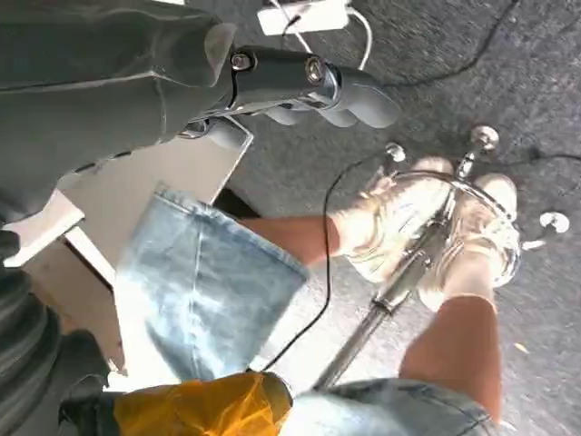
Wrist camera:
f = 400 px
Input: Depth to the point at (452, 65), please. Give it in meters.
Output: 0.743 meters
Input: Depth to the point at (511, 108), please. Give it in meters.
Output: 0.729 meters
Input: Depth to the point at (469, 158), please. Give it in meters.
Output: 0.850 meters
Input: Depth to the point at (561, 246), please. Give it in meters.
Output: 0.844 meters
Input: Depth to the point at (549, 346), please. Give it in meters.
Output: 1.070 meters
Input: Depth to the point at (565, 276), please. Give it in meters.
Output: 0.888 meters
Input: From this vantage point, how far off is the point at (478, 41)? Give it in meters.
Output: 0.686 meters
Input: Find the distance between the point at (478, 41) and the point at (565, 276). Give it in meters.
Output: 0.562 meters
